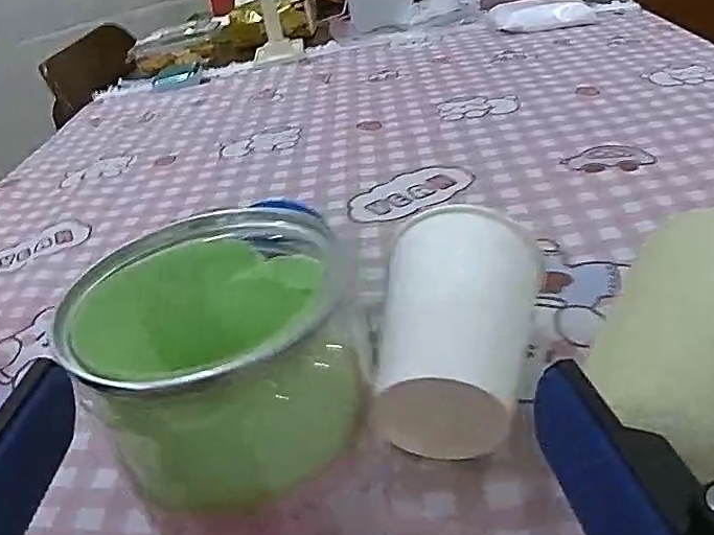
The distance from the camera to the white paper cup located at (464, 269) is 25 cm.
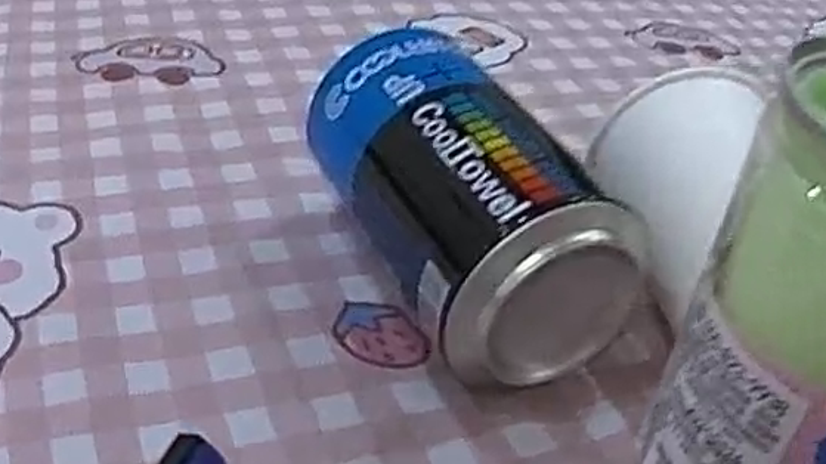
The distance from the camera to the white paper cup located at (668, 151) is 28 cm.
